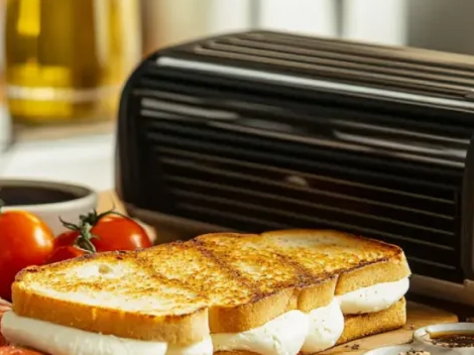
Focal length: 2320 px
For this image, determine the depth of the toasted sandwich at <203, 309>. Tell me briefly. I'd say 1178mm.
Now find how far the golden toasted bread slice at <112, 298> is from the melted mozzarella cheese at <102, 349>. Tell me briefly. They're about 53mm apart.
